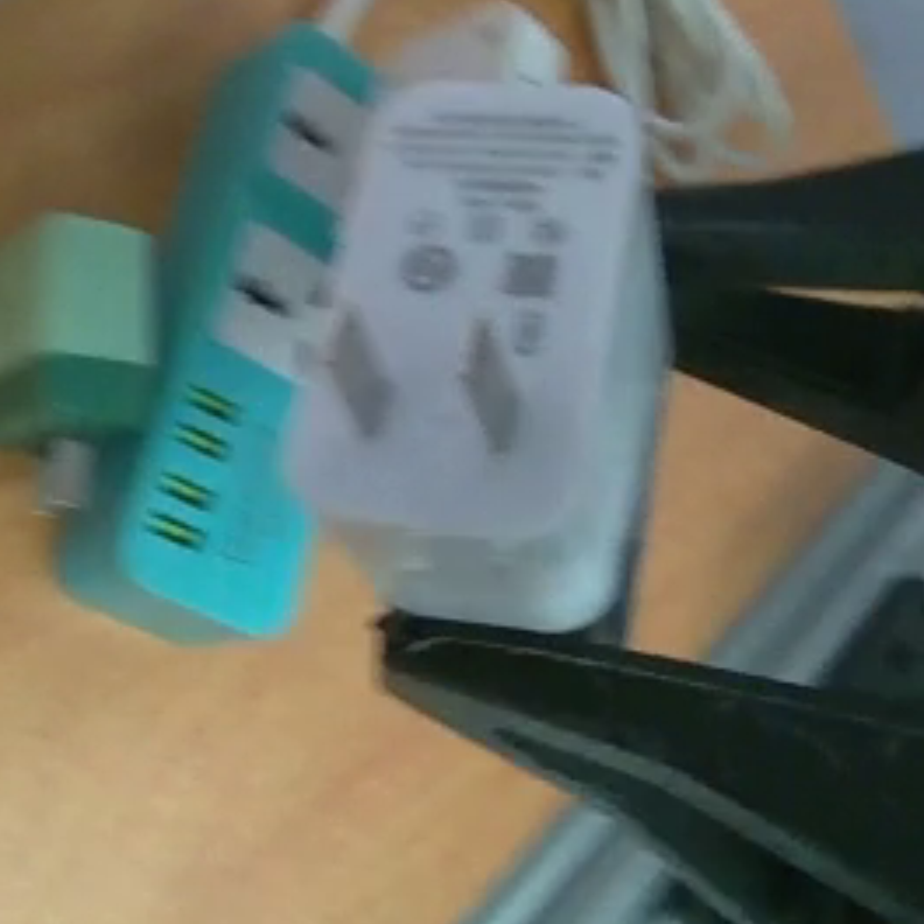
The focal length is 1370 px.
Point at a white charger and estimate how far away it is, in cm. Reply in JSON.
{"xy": [481, 397], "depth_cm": 12.7}
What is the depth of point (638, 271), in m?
0.142
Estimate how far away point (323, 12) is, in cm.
41.4
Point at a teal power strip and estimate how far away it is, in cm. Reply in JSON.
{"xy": [190, 537], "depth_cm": 30.4}
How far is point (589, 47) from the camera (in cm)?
50.0
